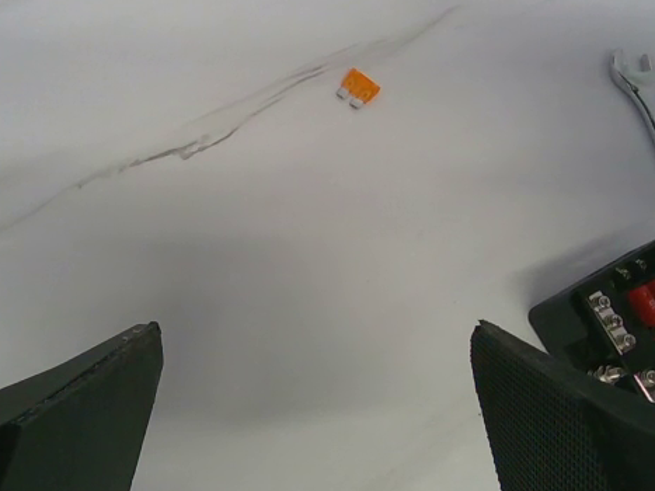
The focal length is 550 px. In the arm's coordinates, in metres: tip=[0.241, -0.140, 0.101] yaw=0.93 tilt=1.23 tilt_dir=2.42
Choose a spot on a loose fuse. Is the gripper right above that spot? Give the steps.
Loose fuse: at (356, 87)
Spot straight below the gripper: (251, 379)
Gap right in the picture ≈ 0.050 m
Gap up in the picture ≈ 0.154 m
Picture right, in the arm's axes = (cos(yaw), sin(yaw)) = (cos(0.93), sin(0.93)) = (0.598, 0.802)
Picture up, in the arm's axes = (-sin(yaw), cos(yaw)) = (-0.802, 0.598)
Move = gap right · picture right + gap up · picture up = 0.050 · (0.598, 0.802) + 0.154 · (-0.802, 0.598) = (-0.094, 0.132) m
Goal = tip + move = (0.241, -0.140) + (-0.094, 0.132) = (0.147, -0.008) m
Distance to move = √((-0.094)² + 0.132²) = 0.162 m
Lined up (within 0.02 m)? 0.162 ≥ 0.02, so no
